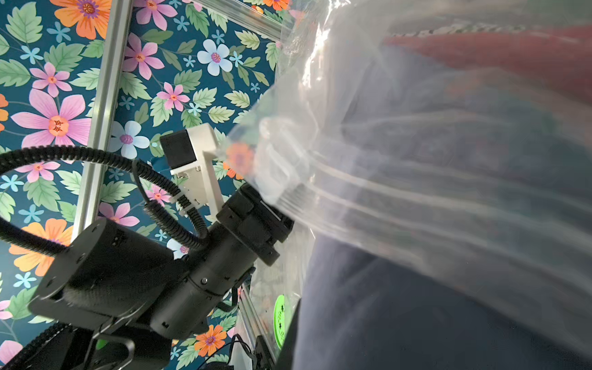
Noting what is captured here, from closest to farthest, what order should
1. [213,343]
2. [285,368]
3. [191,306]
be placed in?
[285,368] → [191,306] → [213,343]

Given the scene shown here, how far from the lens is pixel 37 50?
1.691ft

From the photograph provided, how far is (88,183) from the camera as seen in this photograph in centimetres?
55.2

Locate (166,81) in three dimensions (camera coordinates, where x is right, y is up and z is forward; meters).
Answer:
(-0.341, 0.256, 0.619)

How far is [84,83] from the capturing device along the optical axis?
0.551 meters

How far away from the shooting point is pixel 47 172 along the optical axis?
1.787ft

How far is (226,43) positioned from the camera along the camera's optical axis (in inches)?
26.08

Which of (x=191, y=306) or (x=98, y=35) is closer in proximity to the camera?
(x=191, y=306)

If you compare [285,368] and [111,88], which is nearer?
[285,368]

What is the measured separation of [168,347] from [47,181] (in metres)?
0.569

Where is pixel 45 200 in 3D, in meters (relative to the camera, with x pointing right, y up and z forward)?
(-0.562, -0.033, 0.549)

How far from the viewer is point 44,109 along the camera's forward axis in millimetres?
531

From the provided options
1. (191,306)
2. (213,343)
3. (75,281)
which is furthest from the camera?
(213,343)

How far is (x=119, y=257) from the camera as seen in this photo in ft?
0.599

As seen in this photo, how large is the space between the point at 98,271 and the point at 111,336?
0.056 metres

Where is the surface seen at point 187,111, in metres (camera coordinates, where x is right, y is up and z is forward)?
(-0.297, 0.190, 0.647)

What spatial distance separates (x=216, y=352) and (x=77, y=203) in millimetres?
551

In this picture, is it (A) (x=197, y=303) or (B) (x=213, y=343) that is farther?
(B) (x=213, y=343)

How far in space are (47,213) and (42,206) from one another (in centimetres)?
1.8

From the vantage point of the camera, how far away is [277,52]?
723 mm

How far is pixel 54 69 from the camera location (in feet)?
1.739

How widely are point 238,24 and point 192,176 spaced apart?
0.624m

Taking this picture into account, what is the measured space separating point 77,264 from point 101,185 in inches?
20.31
